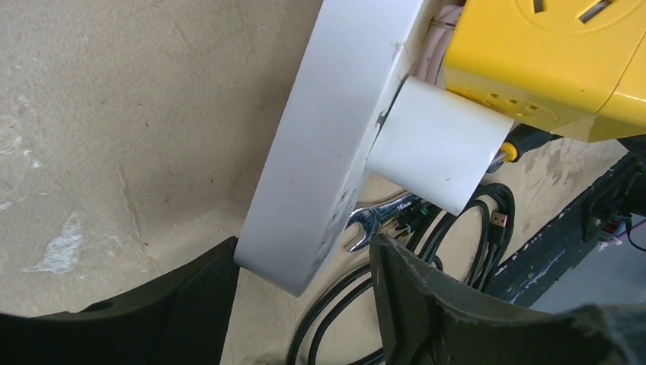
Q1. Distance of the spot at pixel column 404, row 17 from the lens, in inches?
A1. 4.1

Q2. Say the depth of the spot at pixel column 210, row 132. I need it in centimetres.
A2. 15.3

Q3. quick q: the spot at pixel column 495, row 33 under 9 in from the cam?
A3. yes

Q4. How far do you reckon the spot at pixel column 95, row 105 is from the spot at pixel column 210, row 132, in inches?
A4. 1.8

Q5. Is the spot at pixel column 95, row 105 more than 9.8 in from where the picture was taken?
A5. no

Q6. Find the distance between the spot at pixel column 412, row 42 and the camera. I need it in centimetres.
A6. 11.4

